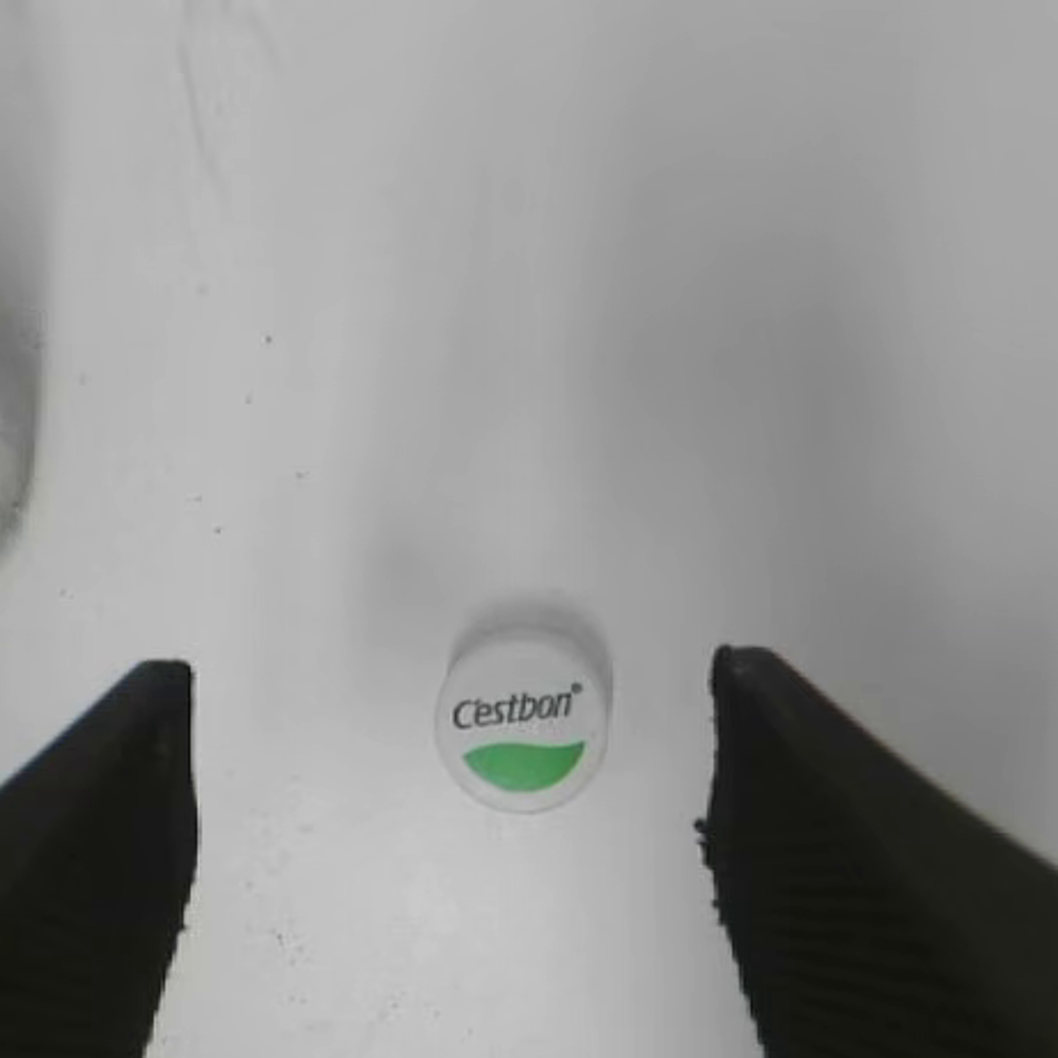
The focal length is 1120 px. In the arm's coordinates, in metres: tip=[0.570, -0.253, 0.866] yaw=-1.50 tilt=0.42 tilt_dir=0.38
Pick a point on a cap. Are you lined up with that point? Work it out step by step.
Cap: pixel (522, 742)
Spot straight below the gripper: (505, 637)
Error right in the picture ≈ 0.004 m
Error up in the picture ≈ -0.017 m
Picture right, in the arm's axes = (cos(yaw), sin(yaw)) = (cos(-1.50), sin(-1.50)) = (0.071, -0.997)
Picture up, in the arm's axes = (-sin(yaw), cos(yaw)) = (0.997, 0.071)
Move = error right * picture right + error up * picture up = 0.004 * (0.071, -0.997) + (-0.017) * (0.997, 0.071) = (-0.017, -0.005) m
New position = tip + move = (0.570, -0.253) + (-0.017, -0.005) = (0.553, -0.258) m
Length of the move = sqrt((-0.017)^2 + (-0.005)^2) = 0.018 m
Lined up (within 0.02 m)? 0.018 < 0.02, so yes
